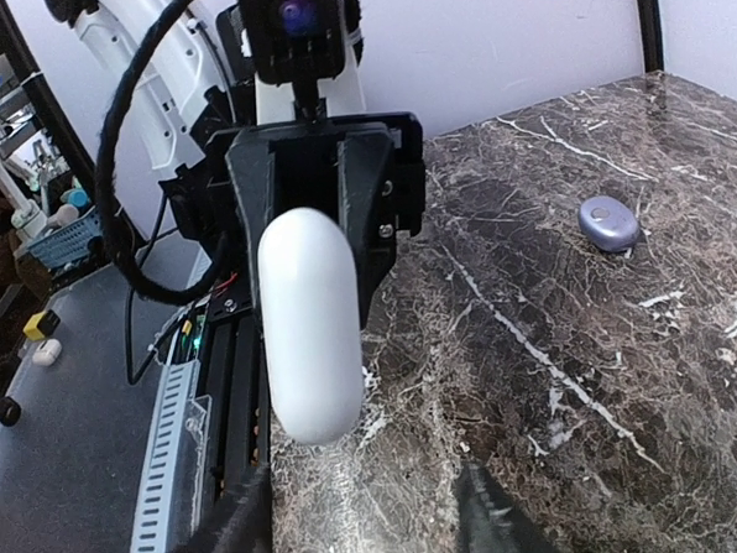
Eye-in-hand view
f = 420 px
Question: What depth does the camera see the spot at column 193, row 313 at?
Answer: 45.9 cm

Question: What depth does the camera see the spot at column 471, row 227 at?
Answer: 41.4 cm

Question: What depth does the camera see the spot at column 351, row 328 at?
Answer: 10.7 cm

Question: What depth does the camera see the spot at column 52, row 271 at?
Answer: 79.3 cm

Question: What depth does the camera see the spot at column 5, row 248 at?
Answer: 222.7 cm

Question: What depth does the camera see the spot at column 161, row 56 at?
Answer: 26.5 cm

